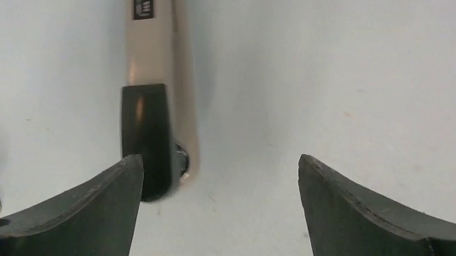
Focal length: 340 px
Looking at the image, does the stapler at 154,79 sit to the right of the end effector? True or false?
false
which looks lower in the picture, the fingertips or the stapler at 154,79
In the picture, the fingertips appear lower than the stapler at 154,79.
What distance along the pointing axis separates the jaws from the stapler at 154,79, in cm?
The stapler at 154,79 is 4.6 centimetres ahead.
